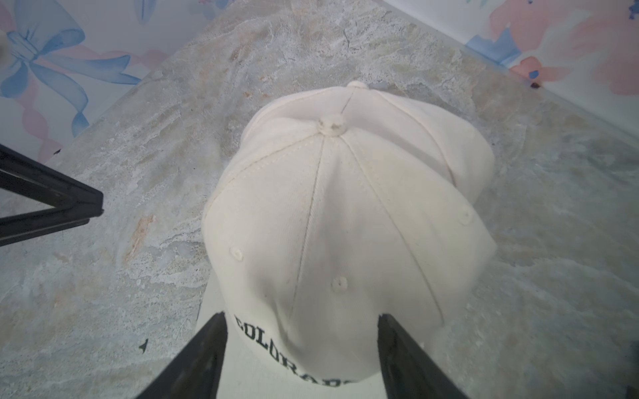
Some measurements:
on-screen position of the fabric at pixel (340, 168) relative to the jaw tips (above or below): above
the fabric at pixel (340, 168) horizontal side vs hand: right
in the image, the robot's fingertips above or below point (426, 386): above
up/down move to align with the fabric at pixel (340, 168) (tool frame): 49 millimetres up
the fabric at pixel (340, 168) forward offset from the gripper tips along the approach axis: 48 millimetres
